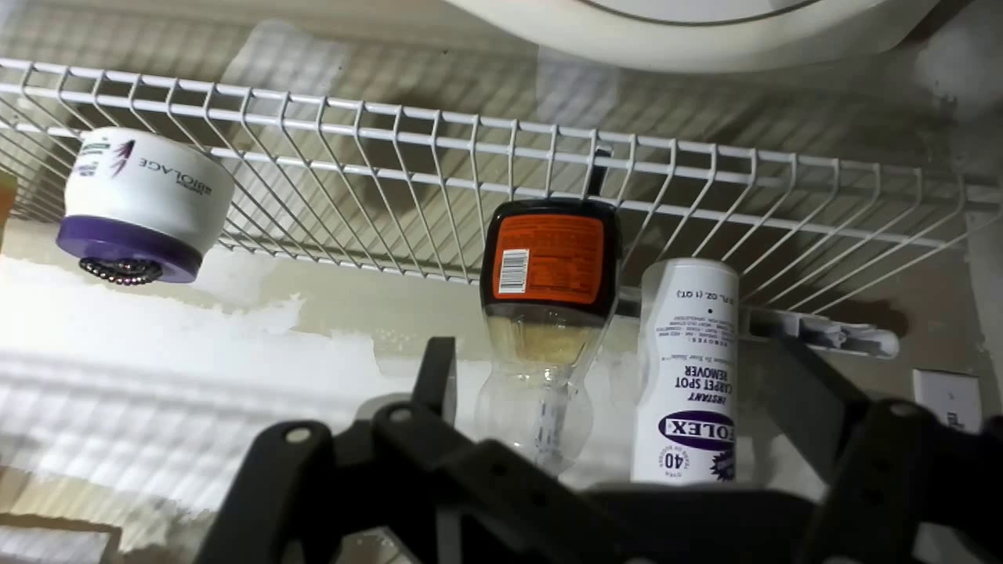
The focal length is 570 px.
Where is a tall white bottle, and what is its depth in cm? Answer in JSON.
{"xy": [689, 369], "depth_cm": 43.8}
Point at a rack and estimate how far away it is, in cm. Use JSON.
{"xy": [329, 102], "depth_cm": 37.8}
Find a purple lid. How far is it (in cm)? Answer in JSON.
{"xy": [125, 243], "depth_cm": 38.3}
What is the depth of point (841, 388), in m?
0.128
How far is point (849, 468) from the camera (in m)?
0.091
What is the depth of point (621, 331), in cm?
65.4
